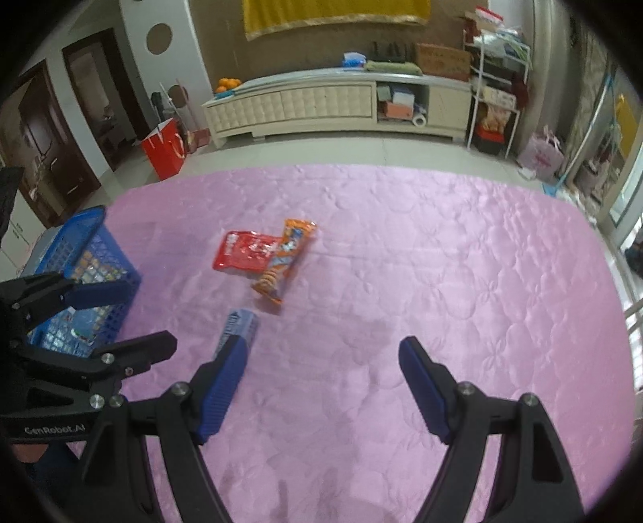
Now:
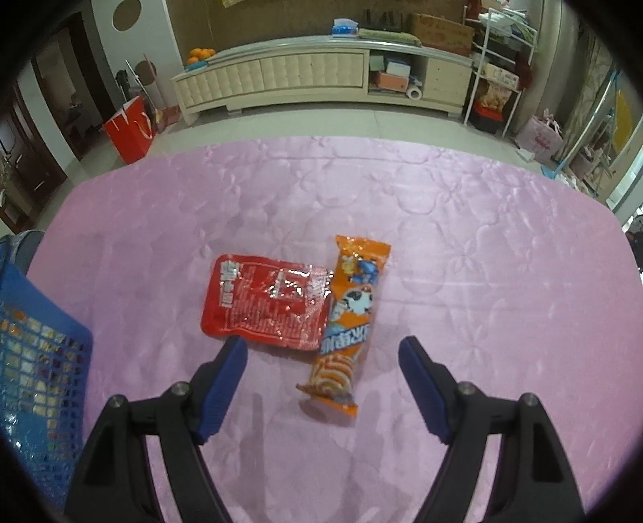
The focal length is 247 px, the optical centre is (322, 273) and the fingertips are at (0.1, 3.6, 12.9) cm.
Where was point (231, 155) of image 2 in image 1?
[257, 177]
